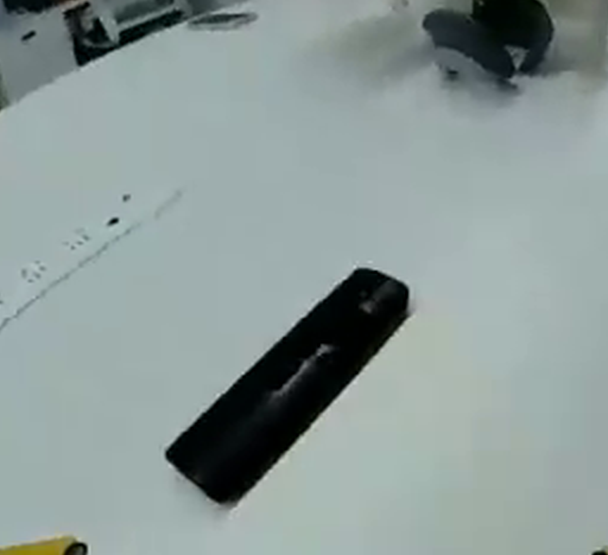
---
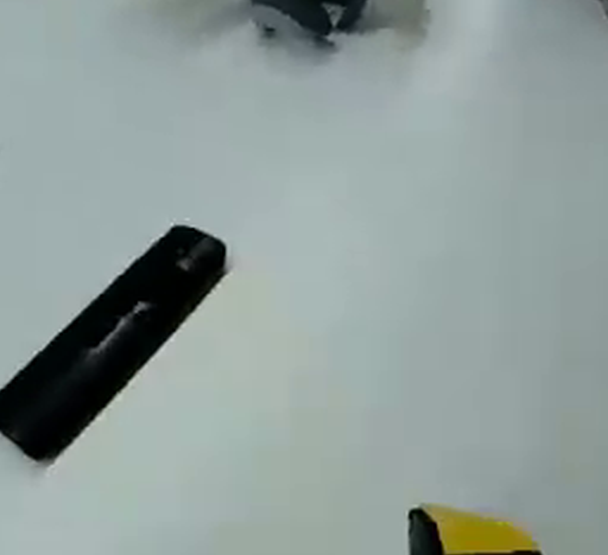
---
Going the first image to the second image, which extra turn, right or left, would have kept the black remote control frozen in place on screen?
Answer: Left.
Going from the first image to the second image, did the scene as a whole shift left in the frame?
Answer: Yes.
